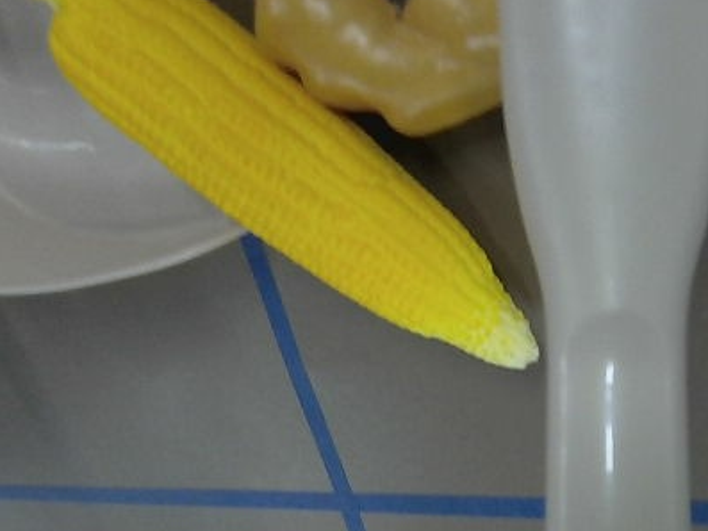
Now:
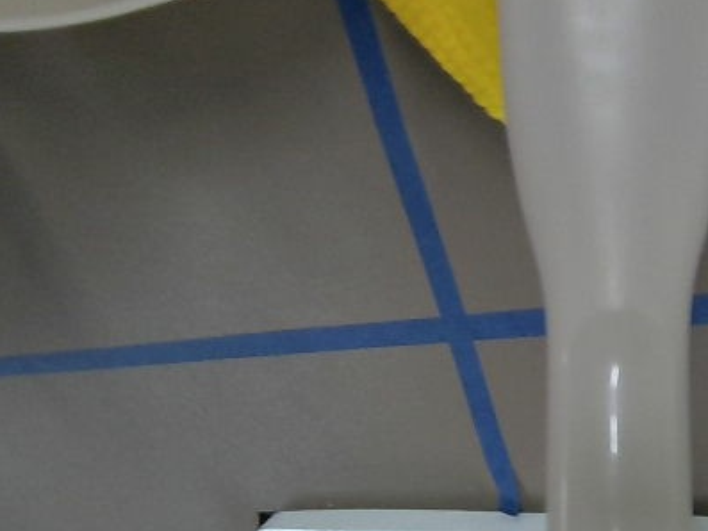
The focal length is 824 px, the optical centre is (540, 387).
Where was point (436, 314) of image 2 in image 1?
[331, 490]
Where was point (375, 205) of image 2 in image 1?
[284, 411]
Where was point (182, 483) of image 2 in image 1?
out of view
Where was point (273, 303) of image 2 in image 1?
[215, 469]
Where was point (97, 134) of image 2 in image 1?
[88, 339]
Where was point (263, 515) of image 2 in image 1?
out of view
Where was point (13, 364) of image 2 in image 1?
[21, 492]
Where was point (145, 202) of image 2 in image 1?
[122, 389]
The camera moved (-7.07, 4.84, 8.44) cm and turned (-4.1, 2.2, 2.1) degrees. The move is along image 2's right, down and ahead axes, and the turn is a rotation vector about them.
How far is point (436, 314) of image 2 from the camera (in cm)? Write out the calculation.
Same point in image 1: (331, 490)
Lens distortion: small
Without the rotation = (331, 490) rotated by (4.1, -2.2, -2.1) degrees = (301, 439)
Parallax in x = 301 - 436 = -135 px
Pixels from centre = 301 - 540 = -239 px
Depth = (focal length * move right - pixels from centre * move ahead) / parallax = (824 * (-7.07) - (-239) * 8.44) / (-135) = (-5825.68 - (-2017.16)) / (-135) = -3808.52 / (-135) = 28.2 cm
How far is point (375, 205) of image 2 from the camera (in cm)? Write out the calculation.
Same point in image 1: (284, 411)
Lens distortion: small
Without the rotation = (284, 411) rotated by (4.1, -2.2, -2.1) degrees = (249, 362)
Parallax in y = 362 - 205 = 157 px
Pixels from centre = 362 - 387 = -25 px
Depth = (focal length * move down - pixels from centre * move ahead) / parallax = (824 * 4.84 - (-25) * 8.44) / 157 = (3988.16 - (-211)) / 157 = 4199.16 / 157 = 26.7 cm
